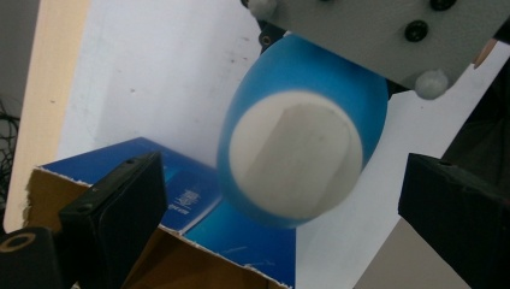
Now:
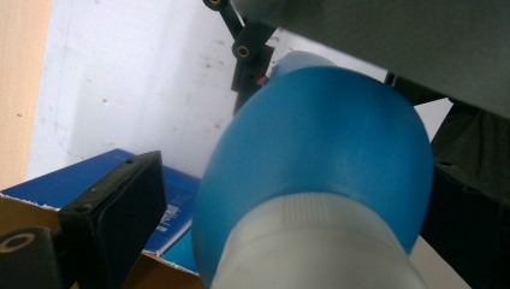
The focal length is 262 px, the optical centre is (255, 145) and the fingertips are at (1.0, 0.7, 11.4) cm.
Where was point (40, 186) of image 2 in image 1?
[70, 165]
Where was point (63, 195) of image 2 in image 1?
[90, 174]
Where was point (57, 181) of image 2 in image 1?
[84, 162]
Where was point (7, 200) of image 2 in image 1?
[46, 174]
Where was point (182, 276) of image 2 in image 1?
[202, 254]
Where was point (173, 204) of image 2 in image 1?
[194, 190]
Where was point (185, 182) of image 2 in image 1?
[204, 172]
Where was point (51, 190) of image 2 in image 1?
[79, 170]
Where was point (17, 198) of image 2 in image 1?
[56, 172]
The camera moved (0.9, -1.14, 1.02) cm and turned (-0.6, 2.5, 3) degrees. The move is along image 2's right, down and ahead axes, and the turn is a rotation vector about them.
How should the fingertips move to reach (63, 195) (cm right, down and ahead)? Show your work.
Same point in image 1: (90, 174)
Lens distortion: small
Corrected for the turn = (90, 174) rotated by (0.6, -2.5, -3) degrees = (76, 181)
Shift in y = 181 - 195 = -14 px
Pixels from centre = 181 - 145 = 36 px
Depth = (focal length × move down - pixels from centre × move ahead) / shift = (262 × (-1.14) - 36 × 1.02) / (-14) = (-298.68 - 36.72) / (-14) = -335.4 / (-14) = 24.0 cm
Right of the camera ≈ -17.8 cm
Down from the camera ≈ 4.7 cm
From the fingertips = (right, down, depth) - fingertips = (-17.8, 4.7, 24.0) - (1.0, 0.7, 11.4) = (-18.8, 4.0, 12.6) cm
Between the fingers? no
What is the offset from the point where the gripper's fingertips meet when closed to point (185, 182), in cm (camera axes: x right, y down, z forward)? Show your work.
Same point in image 1: (204, 172)
Lens distortion: small
Corrected for the turn = (204, 172) rotated by (0.6, -2.5, -3) degrees = (194, 172)
Shift in y = 172 - 182 = -10 px
Pixels from centre = 172 - 145 = 27 px
Depth = (focal length × move down - pixels from centre × move ahead) / shift = (262 × (-1.14) - 27 × 1.02) / (-10) = (-298.68 - 27.54) / (-10) = -326.22 / (-10) = 32.6 cm
Right of the camera = (x - centre x) × depth / focal length = (185 - 255) × 32.6 / 262 = -8.7 cm
Down from the camera = (y - centre y) × depth / focal length = (182 - 145) × 32.6 / 262 = 4.6 cm
From the fingertips = (right, down, depth) - fingertips = (-8.7, 4.6, 32.6) - (1.0, 0.7, 11.4) = (-9.7, 3.9, 21.2) cm
Between the fingers? no
